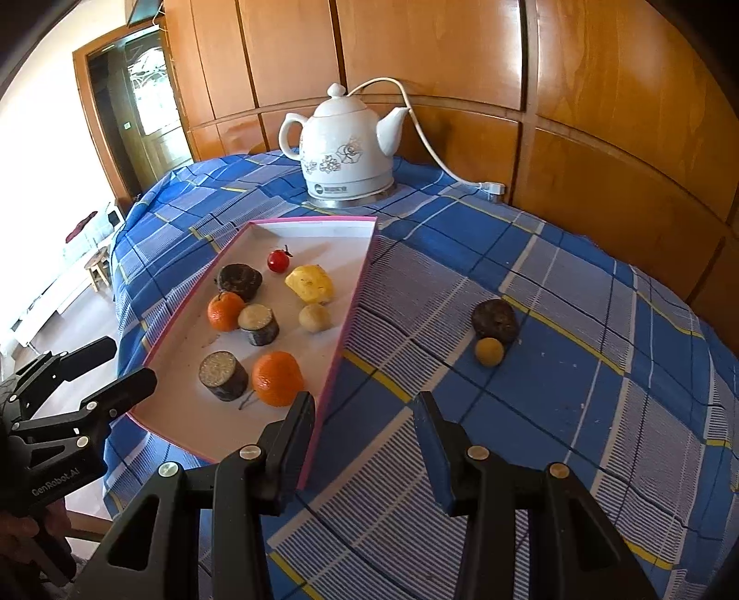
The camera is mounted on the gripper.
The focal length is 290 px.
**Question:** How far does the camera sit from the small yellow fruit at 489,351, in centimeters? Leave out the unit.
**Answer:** 21.3

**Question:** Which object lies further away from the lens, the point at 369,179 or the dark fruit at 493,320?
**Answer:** point at 369,179

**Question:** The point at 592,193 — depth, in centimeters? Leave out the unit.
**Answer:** 29.1

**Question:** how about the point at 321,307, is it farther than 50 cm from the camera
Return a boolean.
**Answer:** False

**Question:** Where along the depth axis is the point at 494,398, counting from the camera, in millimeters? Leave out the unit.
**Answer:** 203

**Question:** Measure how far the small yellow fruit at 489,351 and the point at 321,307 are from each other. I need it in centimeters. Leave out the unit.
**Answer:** 14.6

